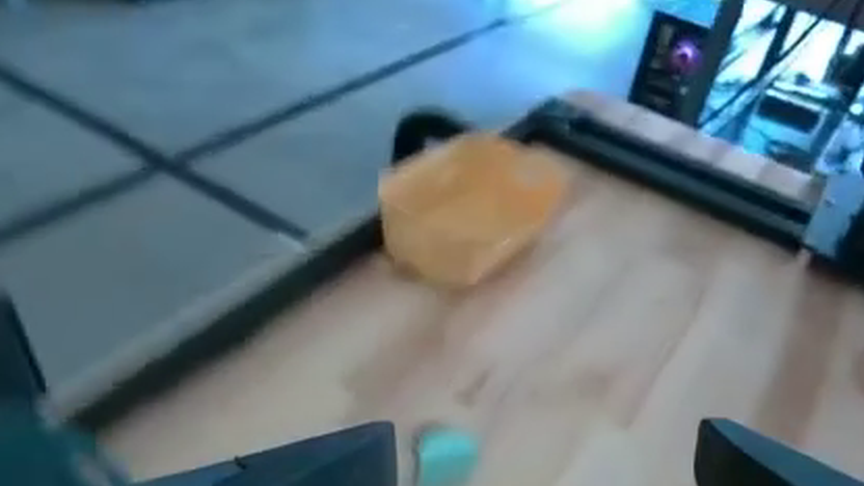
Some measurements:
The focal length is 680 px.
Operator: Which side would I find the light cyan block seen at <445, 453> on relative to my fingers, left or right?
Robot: left
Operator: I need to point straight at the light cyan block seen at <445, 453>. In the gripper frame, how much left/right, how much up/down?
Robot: 1.3 inches left / 5.5 inches down
